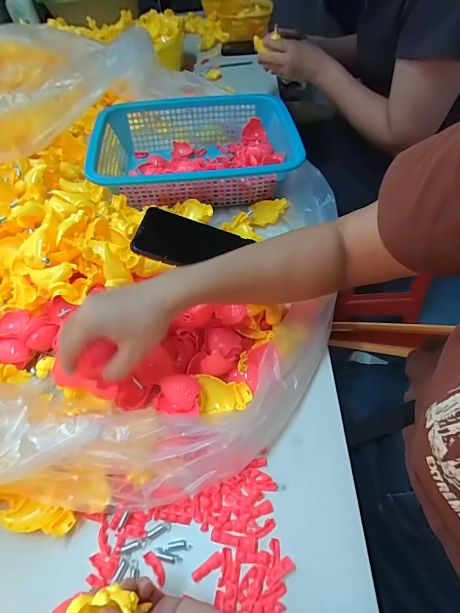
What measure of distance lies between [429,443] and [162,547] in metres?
0.26

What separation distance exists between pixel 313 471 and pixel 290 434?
0.04 metres

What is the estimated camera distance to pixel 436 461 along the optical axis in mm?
287

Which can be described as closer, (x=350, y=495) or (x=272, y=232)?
(x=350, y=495)

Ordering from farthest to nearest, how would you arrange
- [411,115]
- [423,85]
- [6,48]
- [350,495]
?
1. [6,48]
2. [411,115]
3. [423,85]
4. [350,495]

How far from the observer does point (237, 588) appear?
30.2 centimetres

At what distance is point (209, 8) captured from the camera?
3.662 feet

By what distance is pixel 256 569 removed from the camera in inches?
12.31

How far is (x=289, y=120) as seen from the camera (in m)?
0.60

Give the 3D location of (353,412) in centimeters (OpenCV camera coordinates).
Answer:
(15.2, 13.1, 42.0)

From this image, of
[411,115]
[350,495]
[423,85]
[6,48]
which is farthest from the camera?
[6,48]

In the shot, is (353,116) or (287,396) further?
(353,116)

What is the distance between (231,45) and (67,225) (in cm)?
92.8

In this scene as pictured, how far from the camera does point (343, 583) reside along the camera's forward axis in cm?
30.3

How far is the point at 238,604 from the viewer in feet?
0.97

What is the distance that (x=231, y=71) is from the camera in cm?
100.0

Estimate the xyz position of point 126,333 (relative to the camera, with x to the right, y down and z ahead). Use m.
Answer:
(-0.099, 0.026, 0.327)

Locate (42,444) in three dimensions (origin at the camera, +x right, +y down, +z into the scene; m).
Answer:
(-0.172, 0.127, 0.314)

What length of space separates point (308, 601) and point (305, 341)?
248mm

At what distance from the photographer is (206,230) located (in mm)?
489

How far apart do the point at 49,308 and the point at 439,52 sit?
2.591ft

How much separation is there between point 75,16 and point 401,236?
1290 mm

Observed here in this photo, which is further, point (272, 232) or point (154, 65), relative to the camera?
point (154, 65)
